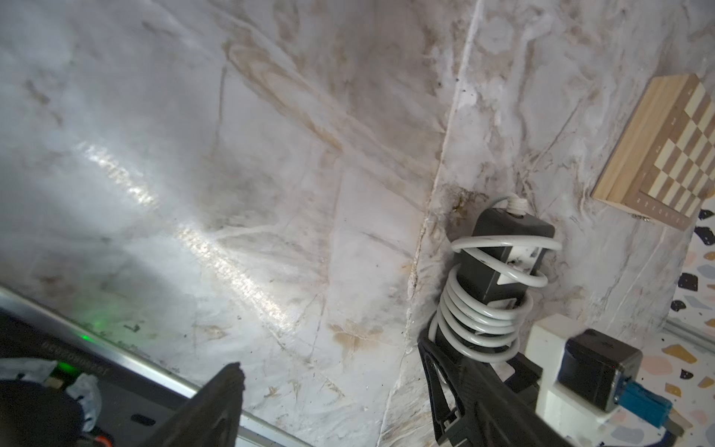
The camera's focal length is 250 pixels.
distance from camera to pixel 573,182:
27.7 cm
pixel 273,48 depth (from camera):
13.2 cm
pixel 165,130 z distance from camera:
12.7 cm
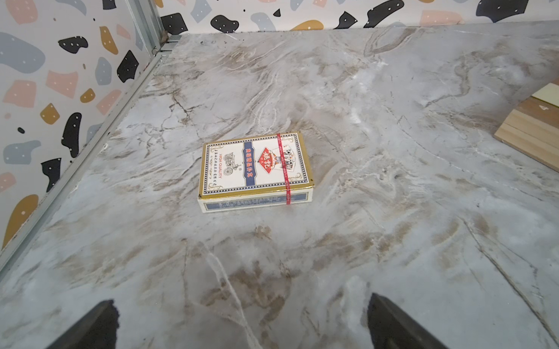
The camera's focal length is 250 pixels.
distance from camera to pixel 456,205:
20.9 cm
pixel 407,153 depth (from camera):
24.1 cm
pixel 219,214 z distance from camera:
20.4 cm
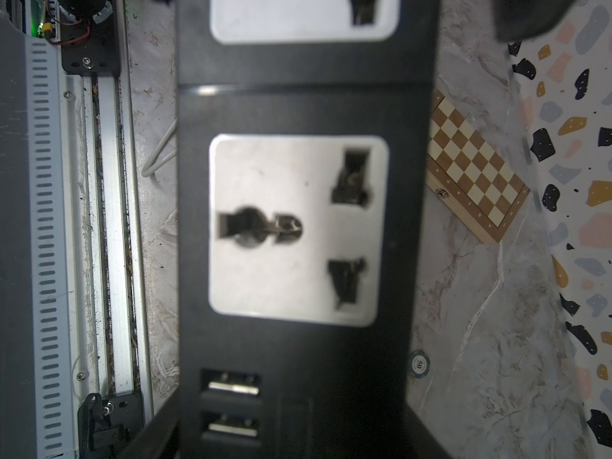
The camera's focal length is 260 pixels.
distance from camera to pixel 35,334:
29.6 cm
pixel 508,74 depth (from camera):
55.3 cm
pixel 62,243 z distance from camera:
31.4 cm
